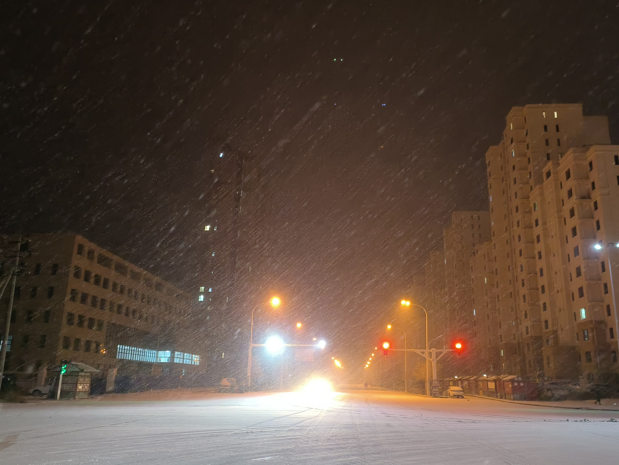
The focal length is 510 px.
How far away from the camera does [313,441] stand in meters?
11.7

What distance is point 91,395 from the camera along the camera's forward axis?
40.6 meters

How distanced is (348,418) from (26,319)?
53955mm

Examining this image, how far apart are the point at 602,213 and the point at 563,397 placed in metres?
22.0

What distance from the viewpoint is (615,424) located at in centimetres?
1858

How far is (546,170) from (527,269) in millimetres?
13499

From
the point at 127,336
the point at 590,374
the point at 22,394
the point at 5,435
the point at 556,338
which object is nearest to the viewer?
the point at 5,435

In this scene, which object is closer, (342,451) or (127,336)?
(342,451)

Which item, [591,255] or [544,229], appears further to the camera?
[544,229]

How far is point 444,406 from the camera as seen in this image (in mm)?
30760

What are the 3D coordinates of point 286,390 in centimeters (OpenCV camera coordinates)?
(-262, 1813, 5919)

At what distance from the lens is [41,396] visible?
36909 mm

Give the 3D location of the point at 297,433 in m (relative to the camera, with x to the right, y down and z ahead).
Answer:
(-0.30, 5.16, 13.29)

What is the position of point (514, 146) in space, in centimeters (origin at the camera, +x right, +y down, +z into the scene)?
(2959, -1243, 7296)

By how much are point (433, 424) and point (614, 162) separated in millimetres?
51069

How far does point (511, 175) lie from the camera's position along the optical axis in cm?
7557

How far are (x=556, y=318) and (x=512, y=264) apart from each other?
15620 mm

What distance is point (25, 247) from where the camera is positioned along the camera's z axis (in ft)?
184

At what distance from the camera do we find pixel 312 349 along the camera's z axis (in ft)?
196

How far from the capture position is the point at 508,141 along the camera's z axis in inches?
3007

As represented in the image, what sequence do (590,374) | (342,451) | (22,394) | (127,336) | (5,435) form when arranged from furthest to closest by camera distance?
(127,336) → (590,374) → (22,394) → (5,435) → (342,451)

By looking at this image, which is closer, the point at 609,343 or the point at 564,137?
the point at 609,343

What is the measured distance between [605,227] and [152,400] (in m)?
47.9
